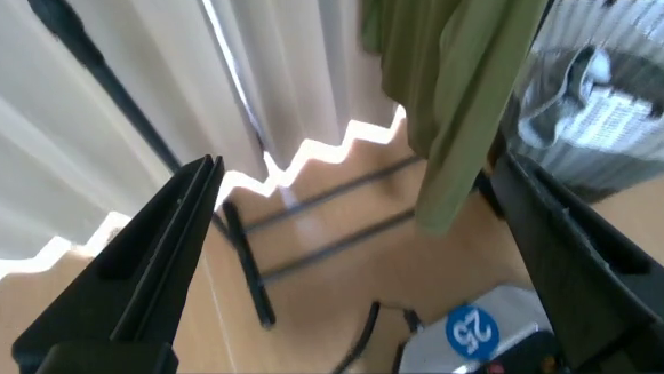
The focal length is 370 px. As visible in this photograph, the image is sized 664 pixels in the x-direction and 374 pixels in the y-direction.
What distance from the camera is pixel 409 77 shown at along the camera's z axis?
70.8 centimetres

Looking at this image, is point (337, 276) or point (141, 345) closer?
point (141, 345)

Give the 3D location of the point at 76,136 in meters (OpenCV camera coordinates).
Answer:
(-0.535, -0.105, 0.773)

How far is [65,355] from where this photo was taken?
0.271 ft

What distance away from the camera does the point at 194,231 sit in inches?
5.15

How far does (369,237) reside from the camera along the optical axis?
41.81 inches

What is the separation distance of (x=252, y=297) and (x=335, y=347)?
255 mm

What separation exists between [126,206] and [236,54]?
0.564m

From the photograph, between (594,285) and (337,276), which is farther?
(337,276)

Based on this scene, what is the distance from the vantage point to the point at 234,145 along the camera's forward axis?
3.304ft

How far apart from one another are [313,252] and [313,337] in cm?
22.5

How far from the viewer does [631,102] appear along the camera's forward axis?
70.4 cm

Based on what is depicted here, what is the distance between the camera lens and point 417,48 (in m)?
0.641

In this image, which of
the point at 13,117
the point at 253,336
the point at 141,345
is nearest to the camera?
the point at 141,345

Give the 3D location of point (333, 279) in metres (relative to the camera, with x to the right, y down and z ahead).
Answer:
(0.004, 0.250, 1.018)

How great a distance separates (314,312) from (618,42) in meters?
1.018

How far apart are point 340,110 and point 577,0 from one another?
60.8 centimetres

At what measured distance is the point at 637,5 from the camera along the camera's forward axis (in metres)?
0.829

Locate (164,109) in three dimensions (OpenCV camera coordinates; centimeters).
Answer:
(-37.2, -17.3, 82.4)

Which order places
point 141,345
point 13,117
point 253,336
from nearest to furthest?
point 141,345
point 13,117
point 253,336

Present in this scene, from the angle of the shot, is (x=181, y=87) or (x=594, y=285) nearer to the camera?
(x=594, y=285)

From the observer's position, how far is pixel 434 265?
1.016 m

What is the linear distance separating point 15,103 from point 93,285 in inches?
29.92
